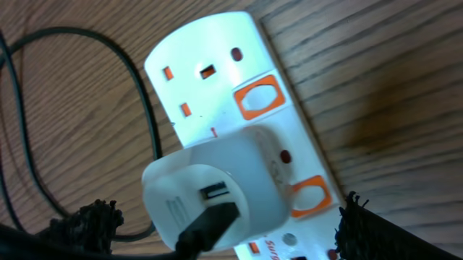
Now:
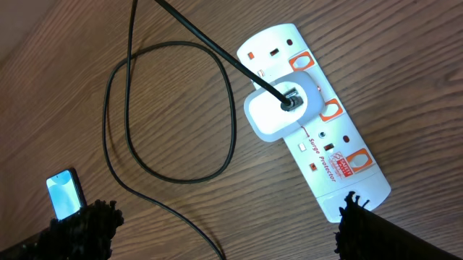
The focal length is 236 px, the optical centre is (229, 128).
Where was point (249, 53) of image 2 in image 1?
[166, 69]
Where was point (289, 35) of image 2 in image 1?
[236, 38]
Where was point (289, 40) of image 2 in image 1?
[235, 51]
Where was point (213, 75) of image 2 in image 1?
[127, 90]
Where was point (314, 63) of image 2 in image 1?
[284, 100]
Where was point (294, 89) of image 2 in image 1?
[223, 186]
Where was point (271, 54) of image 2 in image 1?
[202, 75]
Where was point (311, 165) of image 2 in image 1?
out of view
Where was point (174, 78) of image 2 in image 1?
[76, 87]
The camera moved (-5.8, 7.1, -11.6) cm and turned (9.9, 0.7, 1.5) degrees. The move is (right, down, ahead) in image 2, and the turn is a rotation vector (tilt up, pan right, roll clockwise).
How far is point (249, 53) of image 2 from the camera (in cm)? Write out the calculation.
Match in image 1: (166, 69)
Lens distortion: small
Without the rotation = (166, 69) rotated by (-9.9, -0.7, -1.5) degrees = (164, 112)
Shift in x = 164 − 249 = -85 px
Pixels from centre = 164 − 229 = -65 px
Depth = (focal length × move right − pixels from centre × move ahead) / shift = (236 × (-5.8) − (-65) × (-11.6)) / (-85) = (-1368.8 − 754) / (-85) = -2122.8 / (-85) = 25.0 cm
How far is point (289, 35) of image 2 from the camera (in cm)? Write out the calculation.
Match in image 1: (236, 38)
Lens distortion: small
Without the rotation = (236, 38) rotated by (-9.9, -0.7, -1.5) degrees = (231, 82)
Shift in x = 231 − 289 = -58 px
Pixels from centre = 231 − 229 = 2 px
Depth = (focal length × move right − pixels from centre × move ahead) / shift = (236 × (-5.8) − 2 × (-11.6)) / (-58) = (-1368.8 − (-23.2)) / (-58) = -1345.6 / (-58) = 23.2 cm
